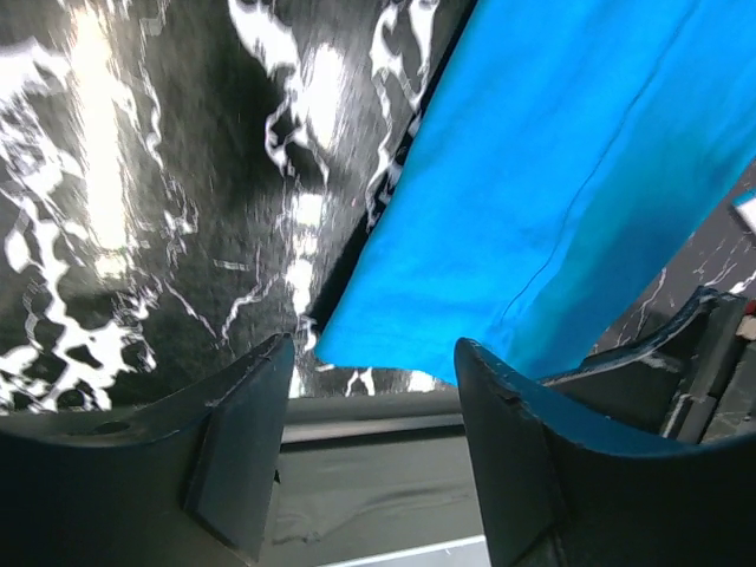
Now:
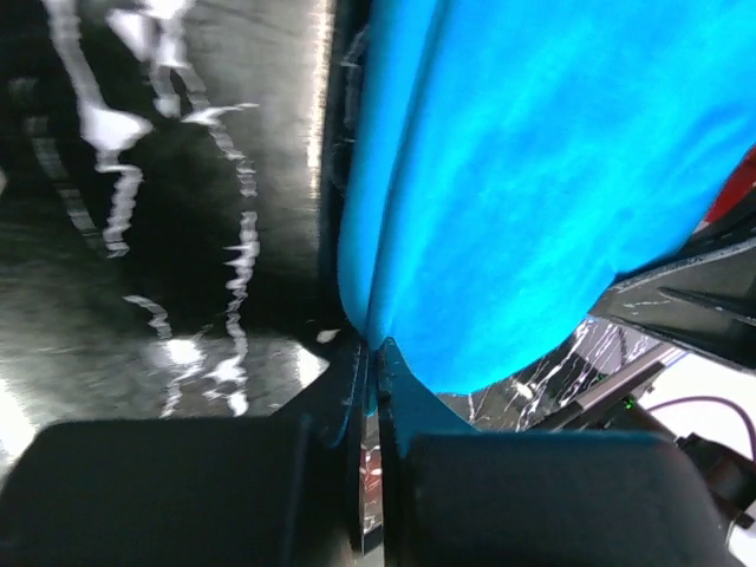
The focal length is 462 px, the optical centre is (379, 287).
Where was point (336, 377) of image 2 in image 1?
on the gripper
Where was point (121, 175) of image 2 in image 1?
out of view
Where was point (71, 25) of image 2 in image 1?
out of view
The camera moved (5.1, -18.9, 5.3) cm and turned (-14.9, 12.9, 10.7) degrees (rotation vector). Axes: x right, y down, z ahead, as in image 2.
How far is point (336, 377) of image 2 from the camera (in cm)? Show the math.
Same point in image 1: it moves with the camera, so can't triangulate
Estimated depth ≈ 10.5 cm
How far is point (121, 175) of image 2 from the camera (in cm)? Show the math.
Same point in image 1: out of view, so can't triangulate
Estimated depth ≈ 7.9 cm
